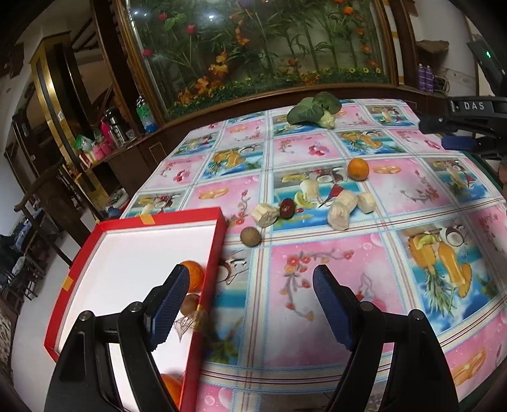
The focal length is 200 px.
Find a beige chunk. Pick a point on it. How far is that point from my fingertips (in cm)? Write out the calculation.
Where the fingertips would meet: at (251, 265), depth ≈ 13.1 cm
Beige chunk: at (265, 213), depth ≈ 21.9 cm
Ahead = object depth - fingertip depth = 21.9 - 13.1 = 8.8 cm
Right of the fingertips ≈ 1.5 cm
Down from the fingertips ≈ -3.6 cm
Distance = sqrt(ahead^2 + right^2 + down^2) = sqrt(8.8^2 + 1.5^2 + (-3.6)^2) = 9.6 cm
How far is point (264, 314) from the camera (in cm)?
15.6
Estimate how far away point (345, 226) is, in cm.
19.1
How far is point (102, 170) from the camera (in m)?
1.580
